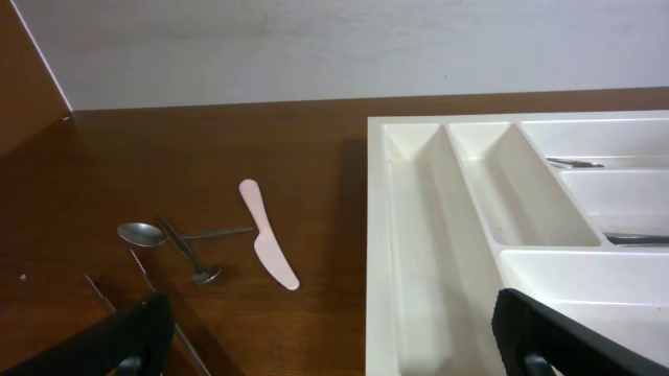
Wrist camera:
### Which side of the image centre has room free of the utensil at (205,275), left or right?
Right

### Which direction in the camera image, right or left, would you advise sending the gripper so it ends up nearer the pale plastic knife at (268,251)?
Left

